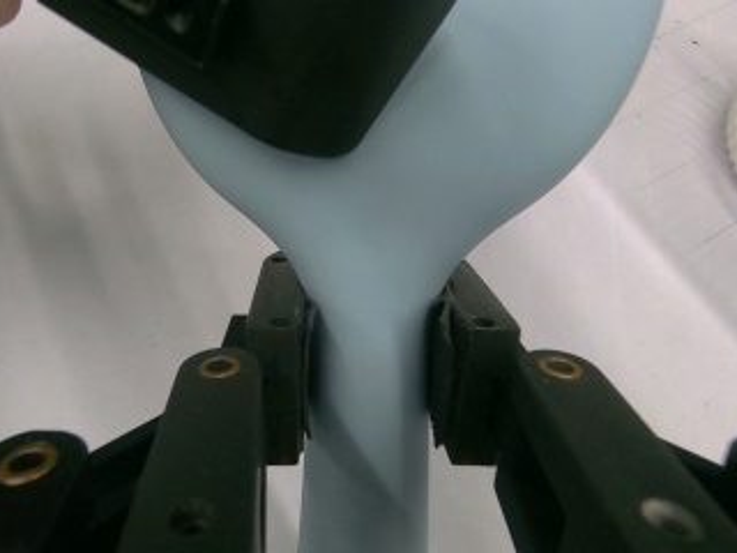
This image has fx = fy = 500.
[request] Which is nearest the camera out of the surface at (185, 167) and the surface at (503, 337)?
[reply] the surface at (503, 337)
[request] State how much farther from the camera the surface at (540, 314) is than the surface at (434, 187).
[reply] about 4.4 inches
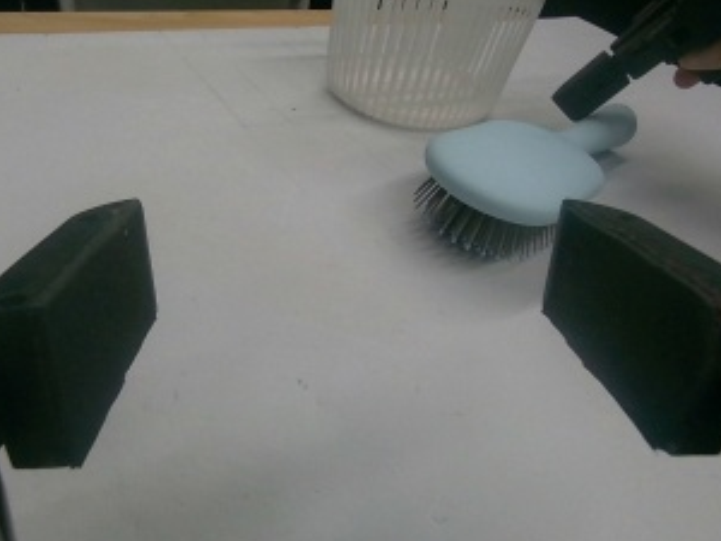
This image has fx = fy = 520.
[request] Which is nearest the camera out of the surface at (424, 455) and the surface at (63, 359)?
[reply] the surface at (63, 359)
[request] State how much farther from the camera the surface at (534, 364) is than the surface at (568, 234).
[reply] about 4.6 inches
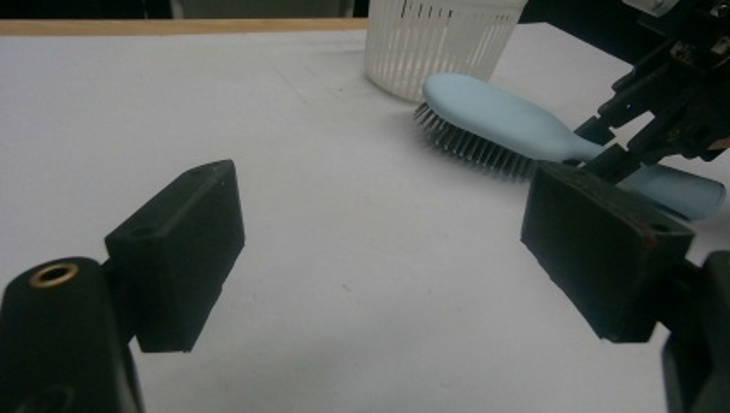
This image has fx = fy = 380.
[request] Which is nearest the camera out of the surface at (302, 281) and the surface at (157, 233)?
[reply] the surface at (157, 233)
